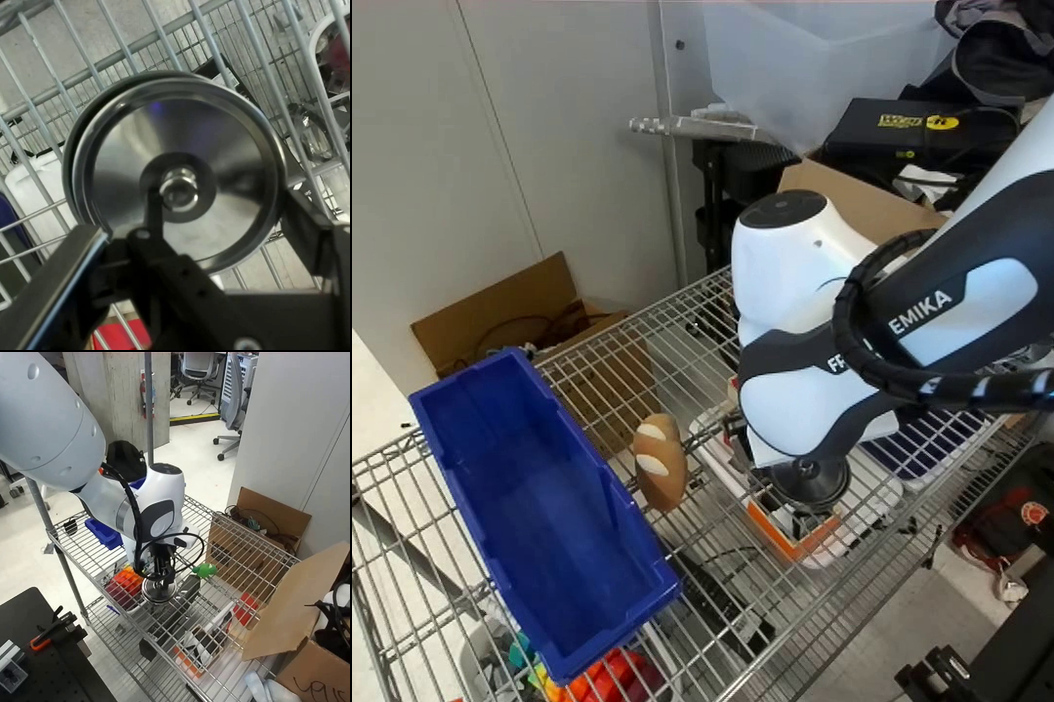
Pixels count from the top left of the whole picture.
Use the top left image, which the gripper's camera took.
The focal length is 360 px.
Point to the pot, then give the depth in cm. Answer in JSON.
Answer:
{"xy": [68, 160], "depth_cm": 17.0}

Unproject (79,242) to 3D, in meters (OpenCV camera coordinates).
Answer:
(-0.031, 0.022, 0.116)

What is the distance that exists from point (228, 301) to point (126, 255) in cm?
4.6

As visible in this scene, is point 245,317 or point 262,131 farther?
point 262,131

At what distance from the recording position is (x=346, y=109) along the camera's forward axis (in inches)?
26.22

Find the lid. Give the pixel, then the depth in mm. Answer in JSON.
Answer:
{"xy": [212, 128], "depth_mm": 167}

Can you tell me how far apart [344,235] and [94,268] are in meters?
0.085

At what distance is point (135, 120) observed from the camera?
0.546 feet

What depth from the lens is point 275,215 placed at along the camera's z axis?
17.6cm

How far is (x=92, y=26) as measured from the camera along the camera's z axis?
0.841 metres

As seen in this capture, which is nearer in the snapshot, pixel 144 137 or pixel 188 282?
pixel 188 282

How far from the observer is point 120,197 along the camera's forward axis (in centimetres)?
17.9

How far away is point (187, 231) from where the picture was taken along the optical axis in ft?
0.598

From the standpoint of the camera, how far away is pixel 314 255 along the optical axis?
0.138 metres

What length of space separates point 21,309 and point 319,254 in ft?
0.343

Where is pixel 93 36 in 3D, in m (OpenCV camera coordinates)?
(-0.193, -0.330, 0.847)

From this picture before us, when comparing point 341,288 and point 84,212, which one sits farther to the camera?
point 84,212

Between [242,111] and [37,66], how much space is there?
2.739 feet

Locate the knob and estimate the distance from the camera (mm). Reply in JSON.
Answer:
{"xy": [179, 190], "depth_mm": 169}

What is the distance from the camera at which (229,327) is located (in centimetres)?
7.5
